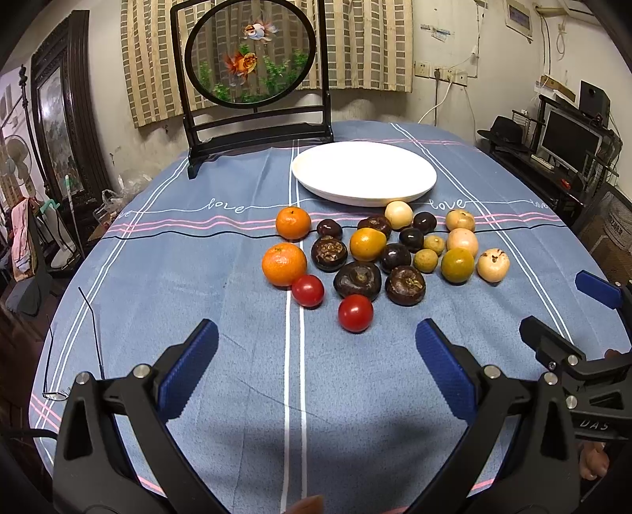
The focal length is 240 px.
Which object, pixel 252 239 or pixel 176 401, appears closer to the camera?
pixel 176 401

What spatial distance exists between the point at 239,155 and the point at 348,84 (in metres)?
0.749

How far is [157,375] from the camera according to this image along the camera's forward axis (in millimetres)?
62

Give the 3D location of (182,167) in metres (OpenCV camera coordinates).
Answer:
(-0.344, -0.214, 0.532)

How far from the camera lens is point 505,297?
0.210 meters

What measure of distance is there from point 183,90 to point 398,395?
0.670 m

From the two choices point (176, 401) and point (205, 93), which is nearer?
point (176, 401)

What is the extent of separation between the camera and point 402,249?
253 millimetres

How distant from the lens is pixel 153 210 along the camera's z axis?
0.384 meters

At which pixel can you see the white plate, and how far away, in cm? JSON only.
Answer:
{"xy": [363, 177], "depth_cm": 42.0}

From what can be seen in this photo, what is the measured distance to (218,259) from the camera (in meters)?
0.283

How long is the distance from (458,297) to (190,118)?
0.638m

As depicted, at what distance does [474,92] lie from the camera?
948 mm

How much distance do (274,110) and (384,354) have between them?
548mm

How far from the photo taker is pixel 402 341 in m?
0.194

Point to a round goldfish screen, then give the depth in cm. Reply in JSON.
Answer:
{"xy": [251, 55], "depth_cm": 40.2}

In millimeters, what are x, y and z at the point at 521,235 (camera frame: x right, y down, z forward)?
(323, -24, 278)

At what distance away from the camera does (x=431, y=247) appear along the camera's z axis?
0.262 metres

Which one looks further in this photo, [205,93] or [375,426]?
[205,93]
